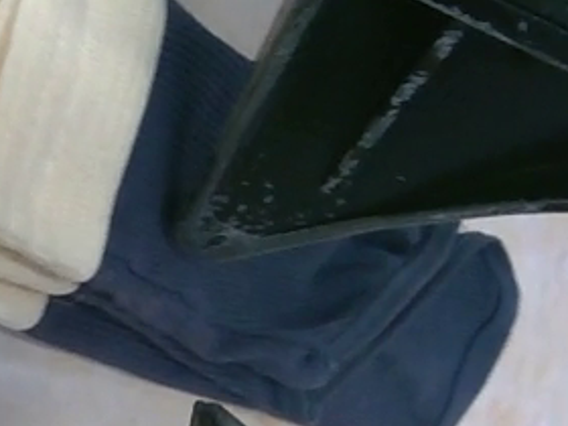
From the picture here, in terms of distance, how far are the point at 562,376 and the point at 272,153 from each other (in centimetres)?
34.9

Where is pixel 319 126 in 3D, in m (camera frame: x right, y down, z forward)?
(0.006, -0.016, 0.172)

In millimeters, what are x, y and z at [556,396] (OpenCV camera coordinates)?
(135, 95, 480)

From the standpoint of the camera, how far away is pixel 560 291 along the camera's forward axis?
0.46m

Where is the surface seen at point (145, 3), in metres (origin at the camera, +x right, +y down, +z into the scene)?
(-0.028, -0.041, 0.175)

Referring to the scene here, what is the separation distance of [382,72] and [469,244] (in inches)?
5.99

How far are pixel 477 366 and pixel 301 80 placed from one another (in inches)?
7.31

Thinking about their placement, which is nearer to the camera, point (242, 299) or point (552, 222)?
point (242, 299)

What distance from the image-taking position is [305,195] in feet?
0.60

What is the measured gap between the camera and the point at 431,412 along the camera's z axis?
31.4cm

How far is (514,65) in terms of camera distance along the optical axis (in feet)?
0.53

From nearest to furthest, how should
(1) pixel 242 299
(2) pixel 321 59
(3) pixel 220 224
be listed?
(2) pixel 321 59 → (3) pixel 220 224 → (1) pixel 242 299

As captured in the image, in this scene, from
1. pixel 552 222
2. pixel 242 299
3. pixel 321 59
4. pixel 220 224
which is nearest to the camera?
pixel 321 59

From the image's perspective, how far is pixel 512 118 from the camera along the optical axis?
166mm

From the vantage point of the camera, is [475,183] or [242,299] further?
[242,299]

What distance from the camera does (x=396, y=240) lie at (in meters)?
0.28

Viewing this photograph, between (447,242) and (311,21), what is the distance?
0.16 metres

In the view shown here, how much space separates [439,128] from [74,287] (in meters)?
0.07

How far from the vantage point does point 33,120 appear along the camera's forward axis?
0.15 meters

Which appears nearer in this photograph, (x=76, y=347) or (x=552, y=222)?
(x=76, y=347)

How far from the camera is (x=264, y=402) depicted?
9.51 inches

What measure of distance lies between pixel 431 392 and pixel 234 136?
0.547 feet

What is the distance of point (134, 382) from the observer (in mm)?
221
